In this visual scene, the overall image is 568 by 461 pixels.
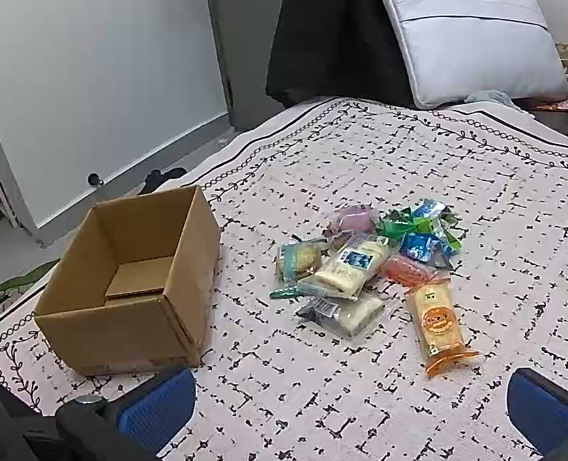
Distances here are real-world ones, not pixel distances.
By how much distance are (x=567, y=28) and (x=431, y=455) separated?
98.8 centimetres

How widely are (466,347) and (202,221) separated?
29.9 cm

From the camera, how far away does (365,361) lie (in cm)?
41.2

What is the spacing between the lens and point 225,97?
1887 millimetres

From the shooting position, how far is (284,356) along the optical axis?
1.440 ft

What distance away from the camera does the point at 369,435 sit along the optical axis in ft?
1.165

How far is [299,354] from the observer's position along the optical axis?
438 millimetres

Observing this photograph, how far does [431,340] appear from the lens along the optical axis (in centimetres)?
38.9

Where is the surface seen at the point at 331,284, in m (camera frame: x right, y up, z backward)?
(0.043, -0.049, -0.442)

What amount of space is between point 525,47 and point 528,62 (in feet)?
0.103

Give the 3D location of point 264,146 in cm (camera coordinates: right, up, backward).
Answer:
(-3.3, 13.4, -77.4)

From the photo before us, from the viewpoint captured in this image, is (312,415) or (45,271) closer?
(312,415)

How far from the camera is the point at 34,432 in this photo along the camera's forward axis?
79 mm

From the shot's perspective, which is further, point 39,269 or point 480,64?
point 39,269

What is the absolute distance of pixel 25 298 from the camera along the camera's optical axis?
577 mm

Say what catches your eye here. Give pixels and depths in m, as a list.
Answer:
- open cardboard box (134, 319): 0.408 m
- bedspread (467, 189): 0.598 m
- orange packet (439, 325): 0.398 m

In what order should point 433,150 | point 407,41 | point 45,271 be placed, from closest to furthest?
point 433,150 → point 407,41 → point 45,271
